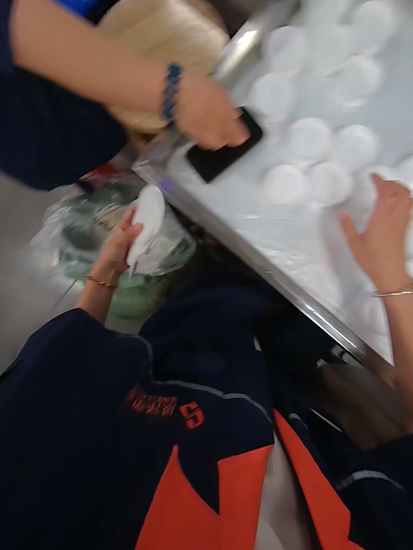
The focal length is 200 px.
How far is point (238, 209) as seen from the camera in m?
0.370

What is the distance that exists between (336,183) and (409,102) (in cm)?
18.7

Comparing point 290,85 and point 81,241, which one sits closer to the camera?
point 290,85

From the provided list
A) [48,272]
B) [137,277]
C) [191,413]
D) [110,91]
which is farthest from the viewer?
[48,272]

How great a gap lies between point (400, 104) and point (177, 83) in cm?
40.2

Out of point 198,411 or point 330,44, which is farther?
point 330,44

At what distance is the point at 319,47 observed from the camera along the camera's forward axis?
365mm

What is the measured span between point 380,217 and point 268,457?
0.343m

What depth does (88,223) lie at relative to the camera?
0.734 metres

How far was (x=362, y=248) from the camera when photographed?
30.4 cm

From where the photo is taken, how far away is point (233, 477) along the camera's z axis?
0.474 ft

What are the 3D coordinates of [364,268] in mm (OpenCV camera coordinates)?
(249, -11, 308)

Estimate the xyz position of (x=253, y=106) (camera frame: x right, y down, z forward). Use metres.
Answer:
(0.088, -0.321, 0.370)

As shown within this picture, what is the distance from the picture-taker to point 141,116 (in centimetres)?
41.1

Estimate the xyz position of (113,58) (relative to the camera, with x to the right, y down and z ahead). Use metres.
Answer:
(-0.152, -0.352, 0.317)

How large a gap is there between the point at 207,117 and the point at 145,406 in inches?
15.16

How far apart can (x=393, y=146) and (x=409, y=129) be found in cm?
4.0

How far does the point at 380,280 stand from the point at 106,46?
21.83 inches

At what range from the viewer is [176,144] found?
36.7 cm

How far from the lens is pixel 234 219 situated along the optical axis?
0.370m

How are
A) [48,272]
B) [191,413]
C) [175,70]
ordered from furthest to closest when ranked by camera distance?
[48,272]
[175,70]
[191,413]

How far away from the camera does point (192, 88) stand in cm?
28.4

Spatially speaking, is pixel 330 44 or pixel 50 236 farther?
pixel 50 236
